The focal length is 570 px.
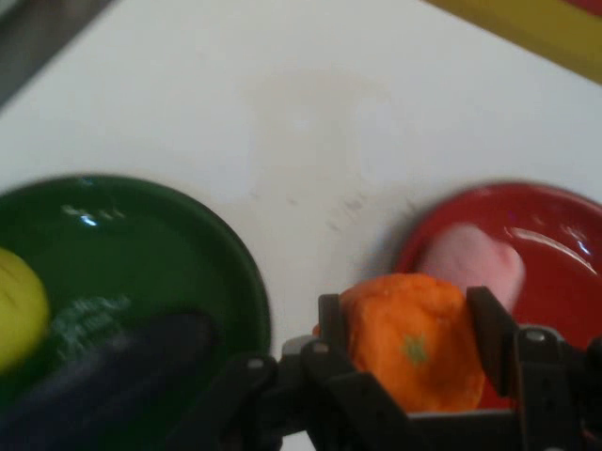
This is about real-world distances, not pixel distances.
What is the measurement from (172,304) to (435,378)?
24.6 centimetres

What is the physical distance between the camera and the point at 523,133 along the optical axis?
51.1 cm

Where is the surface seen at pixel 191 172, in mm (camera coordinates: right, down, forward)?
(-83, -39, 427)

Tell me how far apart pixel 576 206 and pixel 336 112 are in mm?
202

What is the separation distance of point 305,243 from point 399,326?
25.7 cm

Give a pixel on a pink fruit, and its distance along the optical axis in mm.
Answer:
[475, 262], 361 mm

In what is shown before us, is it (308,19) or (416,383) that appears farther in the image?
(308,19)

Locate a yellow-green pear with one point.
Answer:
(16, 318)

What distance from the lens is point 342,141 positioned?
468mm

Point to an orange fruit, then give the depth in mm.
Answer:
(413, 352), 161 mm

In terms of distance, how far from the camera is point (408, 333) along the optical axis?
0.537 feet

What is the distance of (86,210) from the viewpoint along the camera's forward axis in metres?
0.385

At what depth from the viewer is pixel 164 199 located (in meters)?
0.382

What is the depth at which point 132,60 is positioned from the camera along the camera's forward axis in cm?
46.2

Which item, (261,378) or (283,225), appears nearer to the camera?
(261,378)

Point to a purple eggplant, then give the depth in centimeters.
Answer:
[104,375], 30.2 centimeters

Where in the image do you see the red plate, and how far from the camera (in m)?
(556, 211), 0.442 m

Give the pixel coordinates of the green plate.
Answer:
[141, 244]

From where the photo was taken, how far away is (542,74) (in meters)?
0.550

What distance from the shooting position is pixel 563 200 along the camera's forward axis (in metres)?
0.437

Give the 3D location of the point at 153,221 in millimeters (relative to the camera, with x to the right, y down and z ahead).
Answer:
(-102, -2, 392)

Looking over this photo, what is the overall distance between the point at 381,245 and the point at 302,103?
0.458 ft

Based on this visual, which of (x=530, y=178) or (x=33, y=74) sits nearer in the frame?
(x=33, y=74)
